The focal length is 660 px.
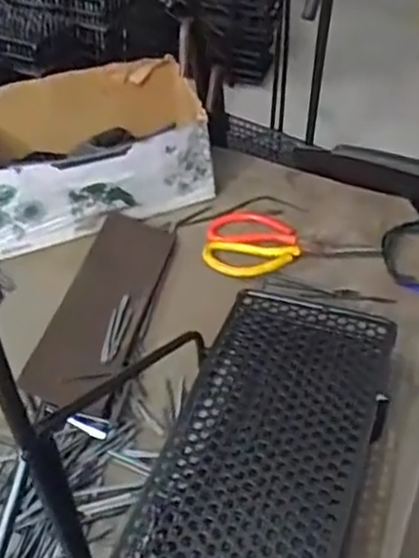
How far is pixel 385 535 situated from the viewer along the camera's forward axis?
51.0cm

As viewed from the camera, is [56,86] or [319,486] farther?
[56,86]

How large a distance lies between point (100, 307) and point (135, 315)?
1.49 inches

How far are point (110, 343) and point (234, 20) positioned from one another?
1828mm

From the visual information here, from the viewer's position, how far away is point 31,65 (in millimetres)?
1296

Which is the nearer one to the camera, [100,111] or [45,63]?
[100,111]

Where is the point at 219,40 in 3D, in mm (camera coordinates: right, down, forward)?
(33, -807, 2264)

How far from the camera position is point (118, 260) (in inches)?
28.22

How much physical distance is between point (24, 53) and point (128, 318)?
2.712 feet

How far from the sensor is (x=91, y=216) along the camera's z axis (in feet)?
2.567

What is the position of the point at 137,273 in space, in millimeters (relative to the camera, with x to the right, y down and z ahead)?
(-78, -6, 721)

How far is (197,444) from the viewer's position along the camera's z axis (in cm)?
50.5

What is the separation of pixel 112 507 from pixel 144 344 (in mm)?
181

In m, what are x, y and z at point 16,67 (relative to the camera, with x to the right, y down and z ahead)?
(-0.374, -0.409, 1.286)

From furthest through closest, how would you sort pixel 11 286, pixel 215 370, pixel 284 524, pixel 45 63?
1. pixel 45 63
2. pixel 11 286
3. pixel 215 370
4. pixel 284 524

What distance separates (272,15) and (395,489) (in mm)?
1813

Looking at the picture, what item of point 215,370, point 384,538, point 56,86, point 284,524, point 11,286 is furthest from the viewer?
point 56,86

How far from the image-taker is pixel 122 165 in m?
0.745

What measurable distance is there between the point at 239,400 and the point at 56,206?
0.353m

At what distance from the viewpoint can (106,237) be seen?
2.383 ft

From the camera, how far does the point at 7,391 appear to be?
0.291 meters

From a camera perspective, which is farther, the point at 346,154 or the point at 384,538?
the point at 346,154

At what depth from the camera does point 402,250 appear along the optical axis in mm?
749
